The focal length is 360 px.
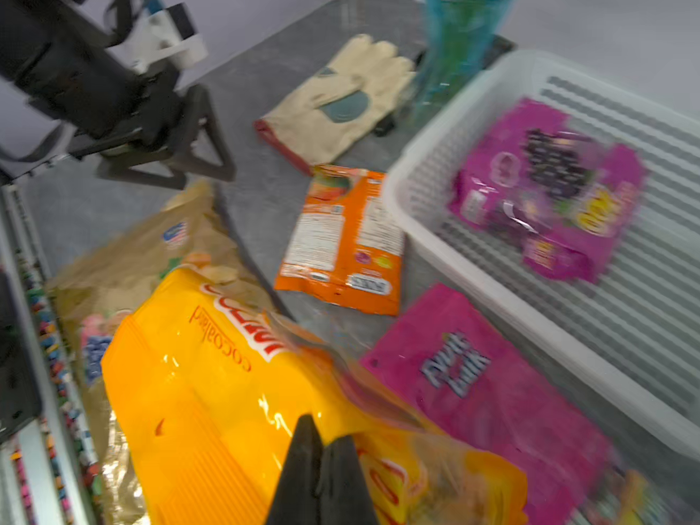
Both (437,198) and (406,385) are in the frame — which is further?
(437,198)

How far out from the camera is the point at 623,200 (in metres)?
0.366

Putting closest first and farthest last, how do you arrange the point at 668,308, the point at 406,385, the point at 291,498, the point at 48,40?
the point at 291,498 < the point at 48,40 < the point at 406,385 < the point at 668,308

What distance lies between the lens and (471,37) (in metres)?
0.337

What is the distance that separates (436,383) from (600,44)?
0.452 metres

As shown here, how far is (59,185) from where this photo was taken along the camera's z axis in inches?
18.59

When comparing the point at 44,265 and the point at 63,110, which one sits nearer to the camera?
the point at 63,110

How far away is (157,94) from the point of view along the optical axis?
234 mm

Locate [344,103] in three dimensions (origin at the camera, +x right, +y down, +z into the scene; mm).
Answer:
(-9, -214, 506)

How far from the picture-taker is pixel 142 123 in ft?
0.737

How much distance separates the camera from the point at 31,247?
0.434 m

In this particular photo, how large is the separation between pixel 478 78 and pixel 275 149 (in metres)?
0.265

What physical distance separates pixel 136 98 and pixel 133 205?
26.8 centimetres

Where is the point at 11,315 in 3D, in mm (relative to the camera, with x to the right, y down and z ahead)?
(-396, 58, 386)

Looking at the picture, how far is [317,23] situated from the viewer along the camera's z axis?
2.008 ft

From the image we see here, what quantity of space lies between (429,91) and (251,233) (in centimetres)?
25.8

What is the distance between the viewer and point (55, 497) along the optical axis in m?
0.323
